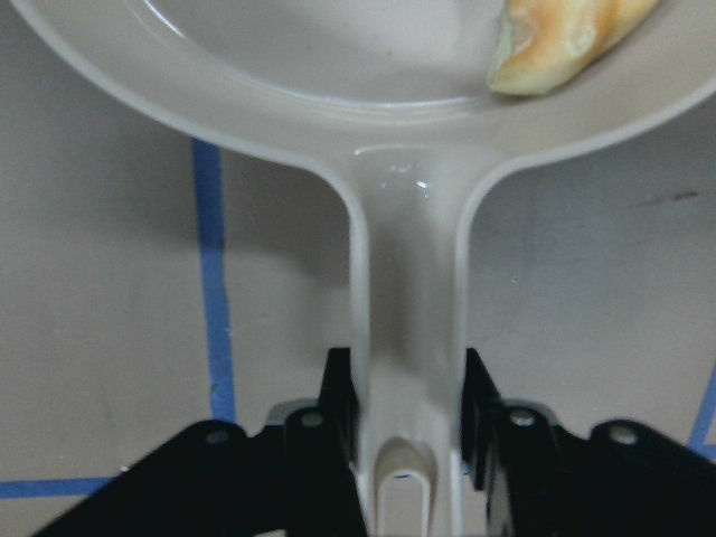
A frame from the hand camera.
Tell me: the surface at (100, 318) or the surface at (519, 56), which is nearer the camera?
surface at (519, 56)
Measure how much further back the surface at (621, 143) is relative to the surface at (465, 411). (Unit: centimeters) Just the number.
7.7
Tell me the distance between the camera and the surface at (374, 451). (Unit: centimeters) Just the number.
14.9
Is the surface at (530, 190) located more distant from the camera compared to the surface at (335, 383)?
Yes
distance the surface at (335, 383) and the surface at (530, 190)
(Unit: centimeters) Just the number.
12.5
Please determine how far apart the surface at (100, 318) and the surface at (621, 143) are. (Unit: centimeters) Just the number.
22.0
